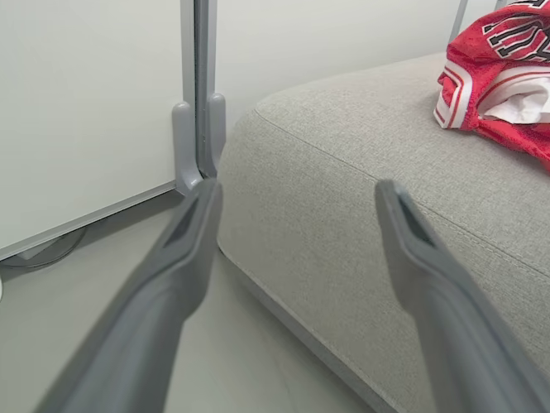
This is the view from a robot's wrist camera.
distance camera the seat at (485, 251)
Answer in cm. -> Roughly 31.9 cm.
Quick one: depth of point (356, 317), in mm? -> Roughly 427 mm.
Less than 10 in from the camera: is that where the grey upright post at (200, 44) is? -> No.
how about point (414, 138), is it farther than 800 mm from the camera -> No.
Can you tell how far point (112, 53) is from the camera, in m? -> Roughly 0.613 m.
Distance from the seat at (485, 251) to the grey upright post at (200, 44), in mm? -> Roughly 597 mm.
